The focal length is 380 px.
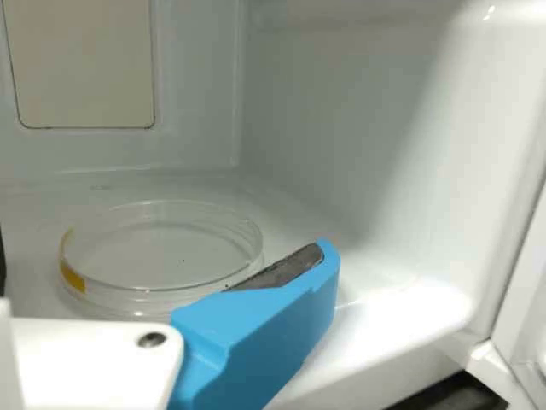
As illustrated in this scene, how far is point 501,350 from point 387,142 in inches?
4.74

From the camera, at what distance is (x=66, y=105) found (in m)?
0.30

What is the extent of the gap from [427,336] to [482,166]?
8.0 centimetres

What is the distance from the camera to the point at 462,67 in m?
0.18

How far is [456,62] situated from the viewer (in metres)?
0.18

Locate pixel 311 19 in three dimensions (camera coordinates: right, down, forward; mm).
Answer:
(27, -129, 269)

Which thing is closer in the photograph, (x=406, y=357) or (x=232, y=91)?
(x=406, y=357)

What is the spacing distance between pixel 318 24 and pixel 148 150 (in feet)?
0.58

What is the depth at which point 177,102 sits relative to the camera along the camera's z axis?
1.104 feet

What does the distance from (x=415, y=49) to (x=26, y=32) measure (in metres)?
0.26

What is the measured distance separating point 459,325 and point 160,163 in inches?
10.64

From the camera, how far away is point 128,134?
0.33 m

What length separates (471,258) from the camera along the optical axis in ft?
0.60

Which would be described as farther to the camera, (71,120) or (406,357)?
(71,120)

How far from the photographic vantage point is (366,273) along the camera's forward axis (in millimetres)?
214

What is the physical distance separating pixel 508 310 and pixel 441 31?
137mm

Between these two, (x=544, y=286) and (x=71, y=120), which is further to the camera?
(x=71, y=120)

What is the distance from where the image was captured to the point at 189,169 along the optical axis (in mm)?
362

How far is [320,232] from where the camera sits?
0.851ft

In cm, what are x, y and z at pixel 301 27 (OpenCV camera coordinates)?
(2.1, -12.8, 28.0)

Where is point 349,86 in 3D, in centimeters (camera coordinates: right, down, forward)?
(4.9, -7.5, 24.5)
